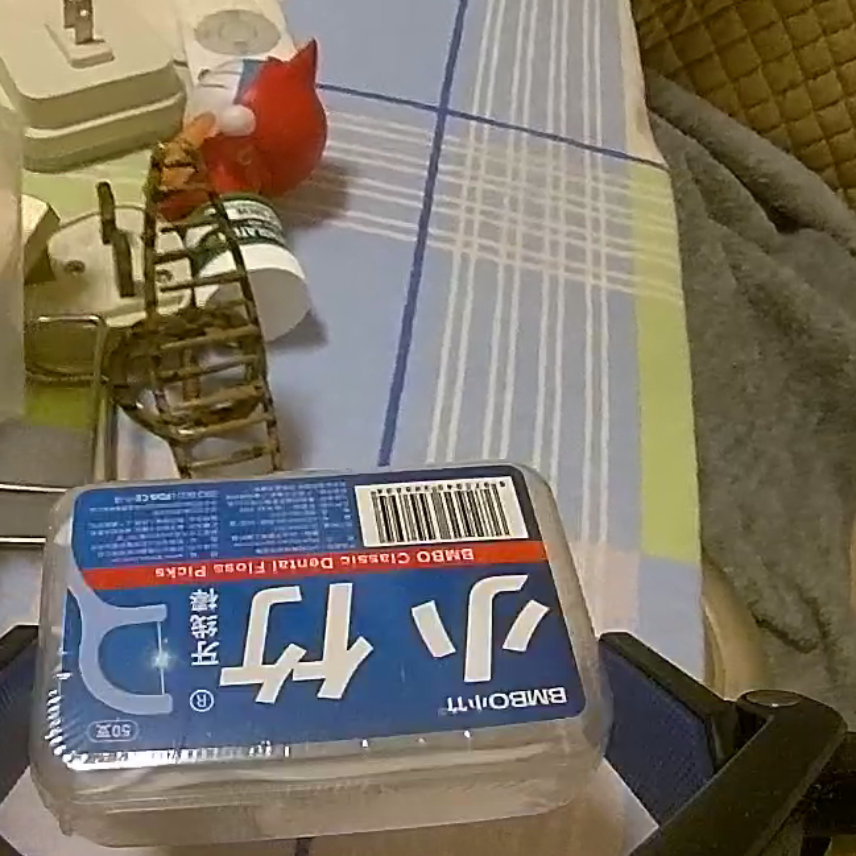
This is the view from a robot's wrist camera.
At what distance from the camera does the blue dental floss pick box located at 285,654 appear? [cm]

12.7 cm

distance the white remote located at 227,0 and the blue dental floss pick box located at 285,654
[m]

0.306 m

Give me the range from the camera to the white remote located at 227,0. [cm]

36.3 cm

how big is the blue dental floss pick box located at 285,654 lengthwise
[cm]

7.5 cm

